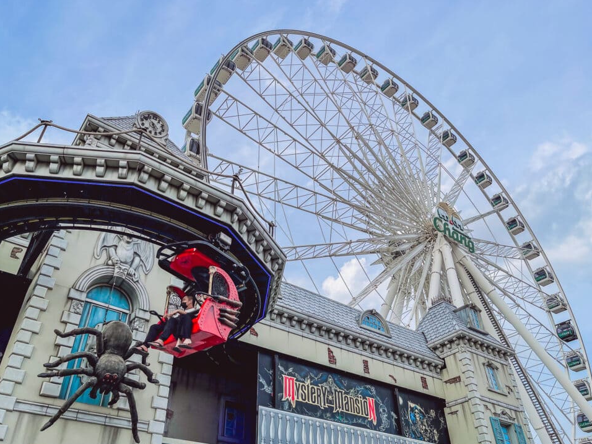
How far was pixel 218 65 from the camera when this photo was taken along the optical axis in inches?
1081

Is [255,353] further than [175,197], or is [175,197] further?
[255,353]

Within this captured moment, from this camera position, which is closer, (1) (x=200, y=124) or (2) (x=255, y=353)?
(2) (x=255, y=353)

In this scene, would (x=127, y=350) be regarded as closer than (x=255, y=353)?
Yes

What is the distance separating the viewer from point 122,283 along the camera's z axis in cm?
1366

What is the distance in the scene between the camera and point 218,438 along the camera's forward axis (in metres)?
15.7

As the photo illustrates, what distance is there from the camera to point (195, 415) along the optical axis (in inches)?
621

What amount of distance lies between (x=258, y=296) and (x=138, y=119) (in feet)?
27.7

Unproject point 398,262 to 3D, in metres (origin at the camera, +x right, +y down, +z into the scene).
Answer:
(6.78, 2.71, 32.40)

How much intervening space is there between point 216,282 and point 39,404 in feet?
15.7

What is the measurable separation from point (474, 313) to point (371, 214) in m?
10.5

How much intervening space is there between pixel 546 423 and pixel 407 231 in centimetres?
1474

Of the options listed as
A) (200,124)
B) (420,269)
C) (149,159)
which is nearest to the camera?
(149,159)

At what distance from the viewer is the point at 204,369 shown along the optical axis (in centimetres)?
1669

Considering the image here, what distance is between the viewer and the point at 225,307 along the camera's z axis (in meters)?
10.2

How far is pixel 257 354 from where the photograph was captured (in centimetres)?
1618

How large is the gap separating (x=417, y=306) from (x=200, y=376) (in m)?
19.4

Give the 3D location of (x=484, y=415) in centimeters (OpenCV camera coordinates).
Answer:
(762, 781, 1976)

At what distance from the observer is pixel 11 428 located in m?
10.2

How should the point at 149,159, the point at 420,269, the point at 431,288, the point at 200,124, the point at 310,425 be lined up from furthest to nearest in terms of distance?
the point at 420,269 > the point at 431,288 > the point at 200,124 > the point at 310,425 > the point at 149,159

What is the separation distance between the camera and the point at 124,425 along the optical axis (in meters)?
11.7

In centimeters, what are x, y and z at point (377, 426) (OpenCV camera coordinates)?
(297, 749, 1785)

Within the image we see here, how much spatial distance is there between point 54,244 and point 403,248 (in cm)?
2414
